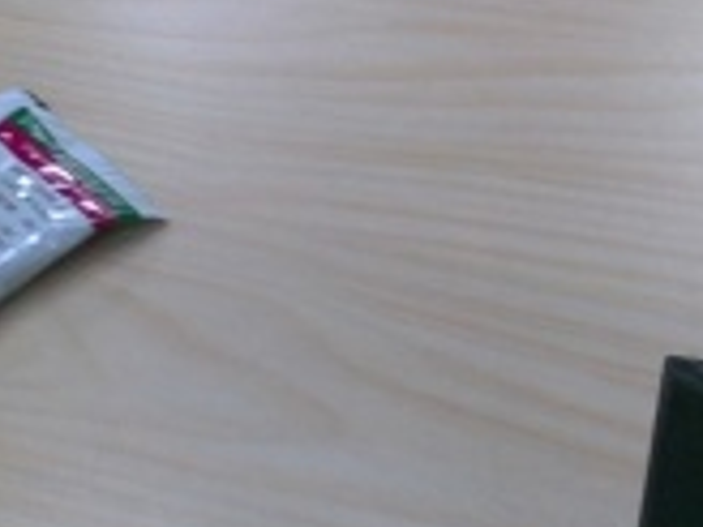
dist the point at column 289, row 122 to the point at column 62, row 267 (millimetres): 74
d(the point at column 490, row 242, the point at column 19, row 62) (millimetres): 156
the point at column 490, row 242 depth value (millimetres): 227
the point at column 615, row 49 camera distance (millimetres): 268
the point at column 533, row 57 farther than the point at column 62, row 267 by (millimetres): 42
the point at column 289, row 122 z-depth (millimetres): 257
